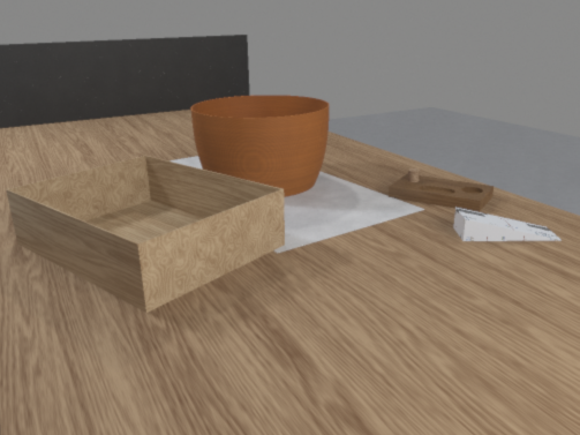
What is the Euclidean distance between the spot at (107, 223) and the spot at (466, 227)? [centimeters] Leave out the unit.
55
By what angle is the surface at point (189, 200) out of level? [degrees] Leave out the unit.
90
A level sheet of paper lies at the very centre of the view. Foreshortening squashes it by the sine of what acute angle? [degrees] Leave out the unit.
21
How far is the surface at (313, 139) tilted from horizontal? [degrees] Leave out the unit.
86
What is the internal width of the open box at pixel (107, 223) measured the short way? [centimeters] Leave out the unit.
24
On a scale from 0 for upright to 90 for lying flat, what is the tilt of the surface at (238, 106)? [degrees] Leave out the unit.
1
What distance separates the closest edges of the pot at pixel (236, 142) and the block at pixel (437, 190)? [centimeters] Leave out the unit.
13
